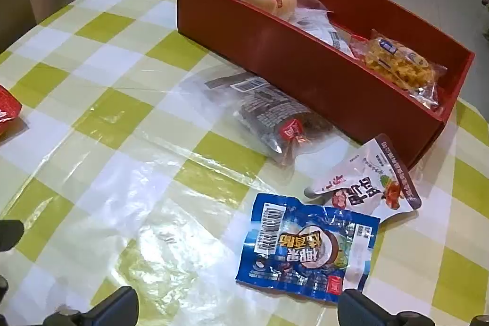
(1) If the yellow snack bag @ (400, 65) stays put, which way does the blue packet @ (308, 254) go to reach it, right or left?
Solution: Right
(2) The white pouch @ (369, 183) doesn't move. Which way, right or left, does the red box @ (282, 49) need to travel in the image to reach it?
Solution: Right
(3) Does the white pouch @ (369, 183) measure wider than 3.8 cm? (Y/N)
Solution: Y
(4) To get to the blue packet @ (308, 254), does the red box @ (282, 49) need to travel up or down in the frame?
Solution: Down
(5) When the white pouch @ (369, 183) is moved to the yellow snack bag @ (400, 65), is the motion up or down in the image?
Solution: Up
